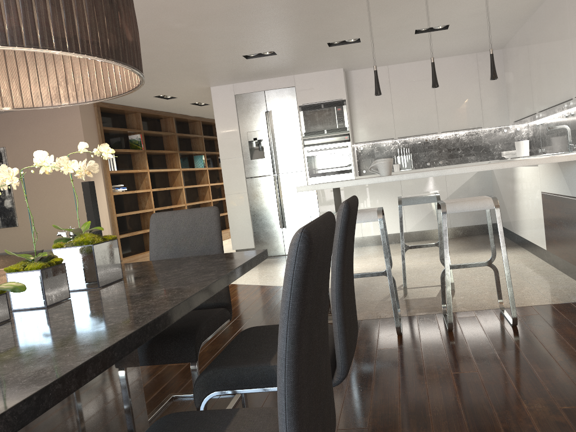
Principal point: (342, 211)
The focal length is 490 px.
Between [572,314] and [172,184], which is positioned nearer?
[572,314]

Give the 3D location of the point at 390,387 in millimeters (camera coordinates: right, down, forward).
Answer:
(232, 852, 2393)

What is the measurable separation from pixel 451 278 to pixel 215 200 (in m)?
6.93

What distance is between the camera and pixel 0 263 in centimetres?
353

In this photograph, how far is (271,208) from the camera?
7.06 m

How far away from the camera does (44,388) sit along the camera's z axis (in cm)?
80

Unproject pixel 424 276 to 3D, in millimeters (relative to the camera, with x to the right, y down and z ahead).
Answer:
(781, 620, 4688)

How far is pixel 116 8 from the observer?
1353mm

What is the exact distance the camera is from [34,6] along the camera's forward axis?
1149mm

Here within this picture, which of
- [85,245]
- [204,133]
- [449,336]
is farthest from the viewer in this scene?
[204,133]

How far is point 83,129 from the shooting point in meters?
6.83

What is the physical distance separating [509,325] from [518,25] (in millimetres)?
3936

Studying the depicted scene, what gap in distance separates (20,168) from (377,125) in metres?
5.19

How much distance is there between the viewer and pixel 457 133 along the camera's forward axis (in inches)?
286

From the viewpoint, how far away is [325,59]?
20.3 feet

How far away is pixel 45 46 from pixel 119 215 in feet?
21.9

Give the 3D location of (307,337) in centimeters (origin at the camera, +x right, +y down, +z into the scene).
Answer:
(-6, 22, 87)

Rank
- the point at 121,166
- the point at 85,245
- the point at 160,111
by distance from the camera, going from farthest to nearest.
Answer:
the point at 160,111 → the point at 121,166 → the point at 85,245

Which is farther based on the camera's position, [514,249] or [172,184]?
[172,184]

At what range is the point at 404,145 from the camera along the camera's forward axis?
737 centimetres

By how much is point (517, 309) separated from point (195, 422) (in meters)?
2.66

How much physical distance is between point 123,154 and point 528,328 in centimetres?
694

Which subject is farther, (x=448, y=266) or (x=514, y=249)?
(x=514, y=249)
